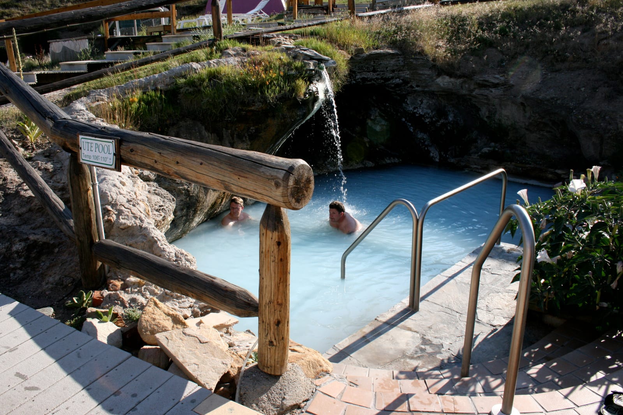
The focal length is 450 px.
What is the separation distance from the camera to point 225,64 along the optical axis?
7375mm

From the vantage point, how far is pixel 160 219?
5.14 m

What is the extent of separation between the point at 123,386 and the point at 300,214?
5.68 metres

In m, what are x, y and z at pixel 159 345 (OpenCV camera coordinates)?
(-0.83, 0.76, 2.49)

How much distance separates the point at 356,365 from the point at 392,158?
895 cm

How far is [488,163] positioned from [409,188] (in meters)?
2.44

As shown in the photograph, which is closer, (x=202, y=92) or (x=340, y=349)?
(x=340, y=349)

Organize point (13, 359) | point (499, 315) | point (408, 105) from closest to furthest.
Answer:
point (13, 359) → point (499, 315) → point (408, 105)

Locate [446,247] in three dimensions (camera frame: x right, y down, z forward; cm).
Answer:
(195, 59, 657)

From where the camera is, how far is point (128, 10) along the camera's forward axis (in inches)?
145

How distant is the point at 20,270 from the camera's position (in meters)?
3.65

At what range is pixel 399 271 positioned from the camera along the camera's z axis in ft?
18.6

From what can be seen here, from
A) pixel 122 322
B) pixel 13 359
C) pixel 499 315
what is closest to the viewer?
pixel 13 359

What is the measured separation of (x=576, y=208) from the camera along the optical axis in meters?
3.16

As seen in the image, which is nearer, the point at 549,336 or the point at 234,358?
the point at 234,358

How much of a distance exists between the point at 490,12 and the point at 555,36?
192 cm

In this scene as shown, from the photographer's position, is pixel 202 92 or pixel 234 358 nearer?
pixel 234 358

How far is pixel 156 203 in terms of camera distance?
516 cm

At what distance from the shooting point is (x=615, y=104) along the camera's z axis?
8914 mm

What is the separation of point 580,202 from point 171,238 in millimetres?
4997

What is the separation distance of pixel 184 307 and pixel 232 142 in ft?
13.8

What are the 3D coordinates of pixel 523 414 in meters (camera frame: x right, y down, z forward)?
(1.00, 0.98, 2.13)

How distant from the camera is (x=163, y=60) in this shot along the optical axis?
25.6ft
